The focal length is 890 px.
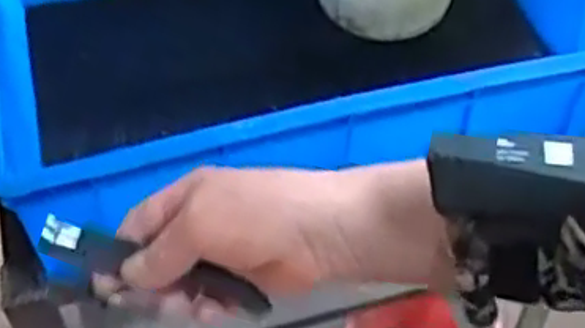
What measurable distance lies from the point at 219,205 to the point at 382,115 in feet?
0.872

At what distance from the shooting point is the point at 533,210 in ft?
1.198

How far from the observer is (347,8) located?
84.5 centimetres

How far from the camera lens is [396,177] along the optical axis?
1.353 ft

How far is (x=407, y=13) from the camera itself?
0.856 metres

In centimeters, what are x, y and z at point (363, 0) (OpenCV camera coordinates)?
(6.7, -15.4, 83.0)

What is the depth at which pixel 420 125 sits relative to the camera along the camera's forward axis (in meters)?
0.669

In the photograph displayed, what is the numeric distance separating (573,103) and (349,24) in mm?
251

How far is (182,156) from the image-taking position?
63.0 centimetres

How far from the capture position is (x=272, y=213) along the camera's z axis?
0.416m

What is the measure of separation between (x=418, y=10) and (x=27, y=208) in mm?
425

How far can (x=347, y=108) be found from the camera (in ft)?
2.104

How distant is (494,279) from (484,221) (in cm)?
4.2

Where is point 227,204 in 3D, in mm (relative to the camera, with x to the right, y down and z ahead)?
(-30, 19, 416)

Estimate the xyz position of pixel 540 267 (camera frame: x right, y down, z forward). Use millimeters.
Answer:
(109, 45, 391)

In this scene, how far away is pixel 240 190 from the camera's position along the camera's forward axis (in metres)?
0.414
